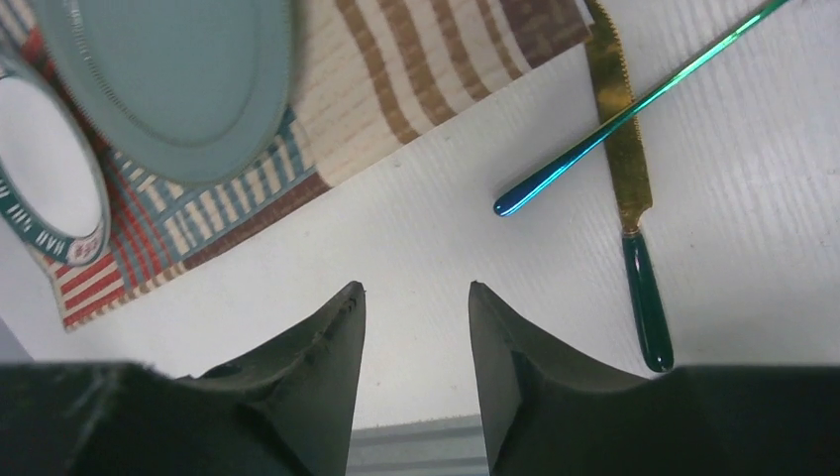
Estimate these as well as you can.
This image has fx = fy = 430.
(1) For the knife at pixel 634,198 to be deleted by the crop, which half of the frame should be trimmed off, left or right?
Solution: right
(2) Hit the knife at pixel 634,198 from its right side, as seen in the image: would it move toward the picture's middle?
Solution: yes
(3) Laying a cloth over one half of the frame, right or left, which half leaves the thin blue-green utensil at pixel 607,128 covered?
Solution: right
